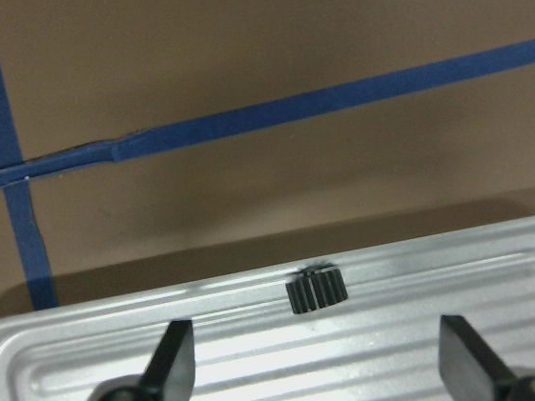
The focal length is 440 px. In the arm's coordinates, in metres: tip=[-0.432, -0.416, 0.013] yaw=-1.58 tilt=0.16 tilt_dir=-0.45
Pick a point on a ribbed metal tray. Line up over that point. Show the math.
Ribbed metal tray: at (511, 276)
Spot straight below the gripper: (310, 323)
Gap right in the picture ≈ 0.082 m
Gap up in the picture ≈ 0.016 m
Picture right, in the arm's axes = (cos(yaw), sin(yaw)) = (cos(-1.58), sin(-1.58)) = (-0.009, -1.000)
Picture up, in the arm's axes = (-sin(yaw), cos(yaw)) = (1.000, -0.009)
Move = gap right × picture right + gap up × picture up = 0.082 × (-0.009, -1.000) + 0.016 × (1.000, -0.009) = (0.015, -0.082) m
Goal = tip + move = (-0.432, -0.416) + (0.015, -0.082) = (-0.417, -0.498) m
Distance to move = √(0.015² + (-0.082)²) = 0.083 m
Lined up already (within 0.02 m)? 0.083 ≥ 0.02, so no
